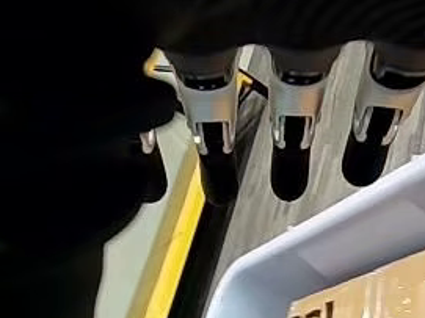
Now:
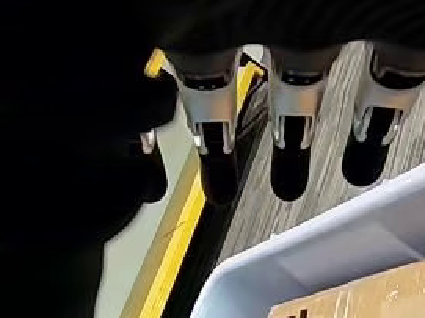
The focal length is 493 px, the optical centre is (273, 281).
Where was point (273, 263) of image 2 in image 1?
[292, 257]
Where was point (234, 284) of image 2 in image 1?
[250, 282]
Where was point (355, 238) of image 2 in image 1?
[384, 222]
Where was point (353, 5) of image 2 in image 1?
on the gripper
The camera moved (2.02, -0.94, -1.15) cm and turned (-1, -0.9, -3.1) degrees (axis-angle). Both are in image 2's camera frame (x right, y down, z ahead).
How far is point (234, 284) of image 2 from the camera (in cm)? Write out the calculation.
In image 1: (250, 282)
Lens distortion: small
With the camera's turn undone = (250, 282) rotated by (1, 0.9, 3.1) degrees = (258, 272)
Parallax in x = 258 - 234 = 24 px
Pixels from centre = 258 - 273 = -15 px
Depth = (focal length * move right - pixels from centre * move ahead) / parallax = (493 * 2.02 - (-15) * (-1.15)) / 24 = (995.86 - 17.25) / 24 = 978.61 / 24 = 40.8 cm
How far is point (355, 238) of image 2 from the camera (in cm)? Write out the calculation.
In image 1: (384, 222)
Lens distortion: small
With the camera's turn undone = (384, 222) rotated by (1, 0.9, 3.1) degrees = (396, 219)
Parallax in x = 396 - 355 = 41 px
Pixels from centre = 396 - 273 = 123 px
Depth = (focal length * move right - pixels from centre * move ahead) / parallax = (493 * 2.02 - 123 * (-1.15)) / 41 = (995.86 - (-141.45)) / 41 = 1137.31 / 41 = 27.7 cm
